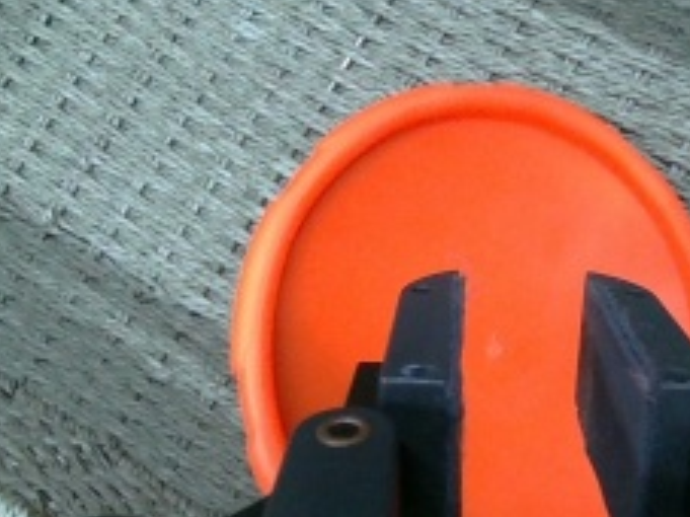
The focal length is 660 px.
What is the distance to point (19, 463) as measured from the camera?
0.205 m

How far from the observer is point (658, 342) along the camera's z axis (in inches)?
3.03

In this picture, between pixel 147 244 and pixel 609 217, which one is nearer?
pixel 609 217

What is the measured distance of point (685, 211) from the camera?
0.624 feet

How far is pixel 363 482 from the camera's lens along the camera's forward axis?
0.206 ft

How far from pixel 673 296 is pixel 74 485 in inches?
7.38

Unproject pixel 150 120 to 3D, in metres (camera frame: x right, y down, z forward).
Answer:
(-0.076, -0.055, 0.281)

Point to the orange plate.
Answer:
[481,202]

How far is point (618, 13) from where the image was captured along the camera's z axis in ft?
0.761

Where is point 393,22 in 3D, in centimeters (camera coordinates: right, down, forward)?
(2.0, -9.2, 26.0)

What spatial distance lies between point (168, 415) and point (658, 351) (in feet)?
0.678

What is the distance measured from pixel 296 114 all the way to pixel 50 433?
141mm

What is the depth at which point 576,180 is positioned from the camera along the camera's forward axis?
7.89 inches

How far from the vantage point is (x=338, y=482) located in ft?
0.207

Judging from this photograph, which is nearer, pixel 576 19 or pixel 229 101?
pixel 576 19

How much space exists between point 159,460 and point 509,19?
0.676ft

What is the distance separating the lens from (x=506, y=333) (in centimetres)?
19.8

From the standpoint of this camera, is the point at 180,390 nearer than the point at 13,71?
Yes
